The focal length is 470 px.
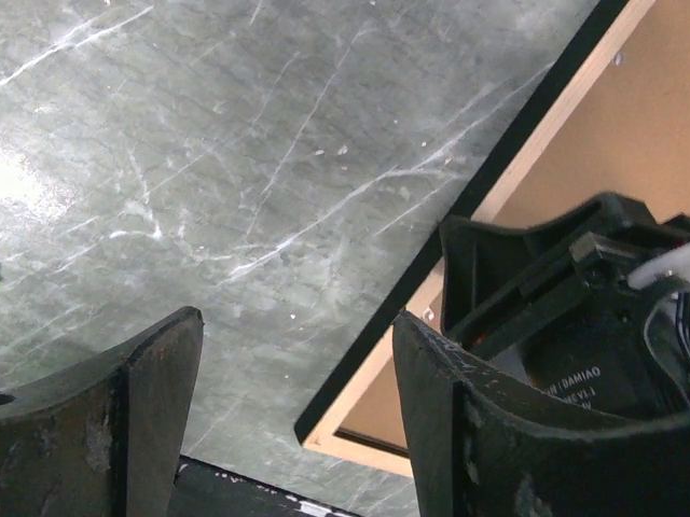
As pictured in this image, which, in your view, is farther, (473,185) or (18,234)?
(473,185)

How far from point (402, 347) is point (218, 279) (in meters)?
0.149

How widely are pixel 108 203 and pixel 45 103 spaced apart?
49mm

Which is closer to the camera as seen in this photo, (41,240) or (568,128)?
(41,240)

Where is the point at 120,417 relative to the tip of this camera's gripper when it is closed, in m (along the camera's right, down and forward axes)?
(-0.026, 0.011, -0.066)

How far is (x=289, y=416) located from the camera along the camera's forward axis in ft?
1.022

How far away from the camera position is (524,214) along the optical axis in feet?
1.009

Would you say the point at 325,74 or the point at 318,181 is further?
the point at 318,181

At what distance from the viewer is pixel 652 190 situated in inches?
13.58

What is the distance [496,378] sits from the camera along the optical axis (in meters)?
0.091

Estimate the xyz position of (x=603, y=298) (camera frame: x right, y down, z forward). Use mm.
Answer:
(87, 14, 163)

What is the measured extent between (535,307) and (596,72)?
0.568ft

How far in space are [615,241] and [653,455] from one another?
13.9 centimetres

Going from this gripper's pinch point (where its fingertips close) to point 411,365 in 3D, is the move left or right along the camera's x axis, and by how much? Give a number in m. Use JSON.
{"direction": "right", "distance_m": 0.033}

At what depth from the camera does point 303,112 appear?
0.766ft

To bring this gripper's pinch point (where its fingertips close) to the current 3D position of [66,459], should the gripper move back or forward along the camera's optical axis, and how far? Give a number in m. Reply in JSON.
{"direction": "back", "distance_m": 0.084}

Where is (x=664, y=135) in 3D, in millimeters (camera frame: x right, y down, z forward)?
(216, -83, 327)

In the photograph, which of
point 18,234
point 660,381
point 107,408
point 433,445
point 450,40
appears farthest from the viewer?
point 450,40

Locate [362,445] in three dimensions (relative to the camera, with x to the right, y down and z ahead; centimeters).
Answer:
(1.2, 13.0, 32.4)

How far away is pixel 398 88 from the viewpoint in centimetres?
24.8

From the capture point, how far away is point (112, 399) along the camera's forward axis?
0.080 meters

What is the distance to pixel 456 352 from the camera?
10.6 centimetres

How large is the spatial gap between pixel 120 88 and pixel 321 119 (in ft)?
0.314

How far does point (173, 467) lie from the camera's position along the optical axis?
11.5 cm

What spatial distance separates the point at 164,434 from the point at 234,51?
0.564 feet

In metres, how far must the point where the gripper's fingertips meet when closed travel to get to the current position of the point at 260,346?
0.142

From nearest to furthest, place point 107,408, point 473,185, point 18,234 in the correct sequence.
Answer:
point 107,408 → point 18,234 → point 473,185
